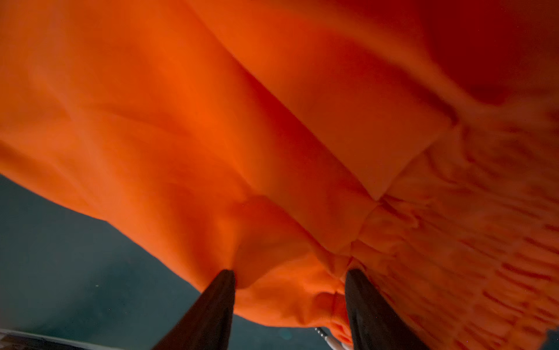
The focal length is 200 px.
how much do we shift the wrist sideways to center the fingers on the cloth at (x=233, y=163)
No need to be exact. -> Just about 2 centimetres left.
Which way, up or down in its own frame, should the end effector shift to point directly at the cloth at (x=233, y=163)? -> The gripper should go up.
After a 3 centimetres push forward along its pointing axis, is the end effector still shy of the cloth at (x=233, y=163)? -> no
